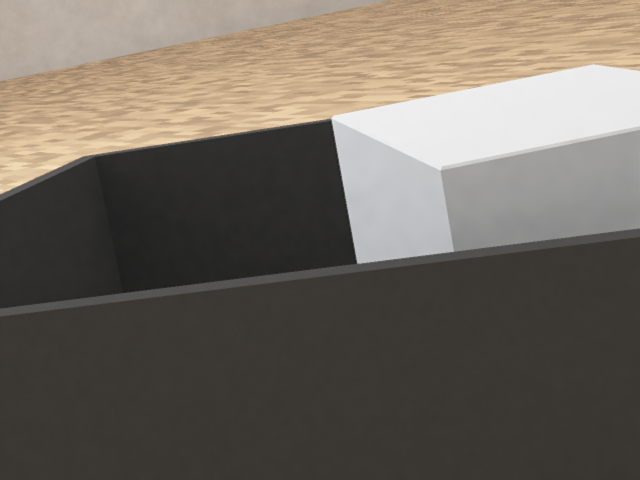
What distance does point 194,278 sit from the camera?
66.3cm

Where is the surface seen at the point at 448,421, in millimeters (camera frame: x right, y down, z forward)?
(28, 40, 341)

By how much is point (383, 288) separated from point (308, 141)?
305 millimetres

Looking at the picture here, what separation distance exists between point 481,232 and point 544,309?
2.28 inches

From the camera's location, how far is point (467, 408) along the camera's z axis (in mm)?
340

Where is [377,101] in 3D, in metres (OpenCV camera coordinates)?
(0.051, -0.124, 1.396)

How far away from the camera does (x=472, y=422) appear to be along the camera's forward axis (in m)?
0.340

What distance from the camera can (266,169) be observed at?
645mm

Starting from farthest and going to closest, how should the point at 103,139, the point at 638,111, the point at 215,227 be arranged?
the point at 103,139
the point at 215,227
the point at 638,111

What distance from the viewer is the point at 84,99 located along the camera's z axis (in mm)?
2086

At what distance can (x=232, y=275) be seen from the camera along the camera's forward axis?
659 mm

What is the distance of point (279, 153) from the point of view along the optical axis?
25.29 inches

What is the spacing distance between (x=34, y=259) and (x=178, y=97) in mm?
1258

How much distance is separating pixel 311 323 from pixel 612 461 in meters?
0.071

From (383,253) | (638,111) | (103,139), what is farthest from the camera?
(103,139)

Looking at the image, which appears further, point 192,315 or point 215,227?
point 215,227

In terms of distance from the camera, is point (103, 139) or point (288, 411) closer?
point (288, 411)

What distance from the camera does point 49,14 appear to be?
3014mm

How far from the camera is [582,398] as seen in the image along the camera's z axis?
33.3cm

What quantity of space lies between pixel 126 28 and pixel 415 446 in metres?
2.818

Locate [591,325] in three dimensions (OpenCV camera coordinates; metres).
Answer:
(0.057, 0.018, 0.329)

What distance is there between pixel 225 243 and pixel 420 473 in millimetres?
321
